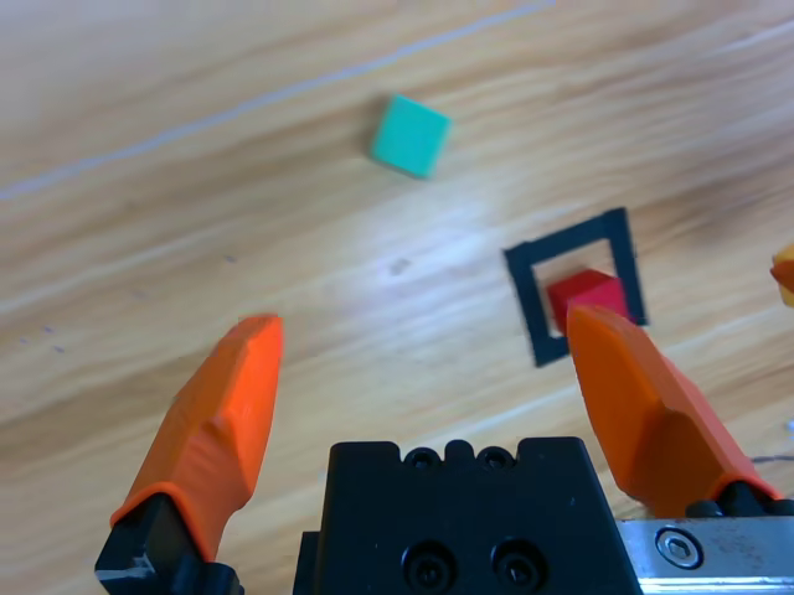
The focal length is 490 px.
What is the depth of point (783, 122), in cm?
37.5
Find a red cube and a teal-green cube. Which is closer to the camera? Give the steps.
Red cube: pixel (591, 288), depth ~ 34.7 cm
Teal-green cube: pixel (412, 135), depth ~ 30.3 cm
Comparison: 30.3 < 34.7
Closer: teal-green cube
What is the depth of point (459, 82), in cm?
33.8
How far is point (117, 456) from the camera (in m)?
0.370
